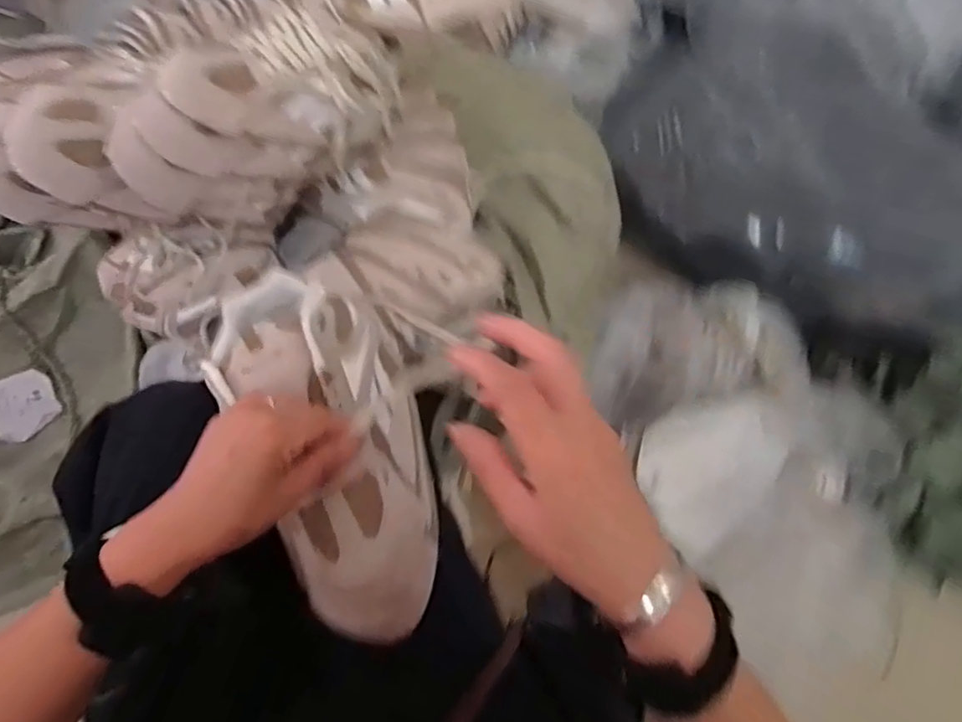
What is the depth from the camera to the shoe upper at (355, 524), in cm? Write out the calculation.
Edges: (264, 274), (423, 613)
Real size parallel to the image plane ≈ 27.6 cm
Apparent size = sqrt((423 - 264)^2 + (613 - 274)^2) = 374 px
Focal length ≈ 590 px
Depth = focal length * real size / apparent size = 590 * 27.6 / 374 = 43.5 cm
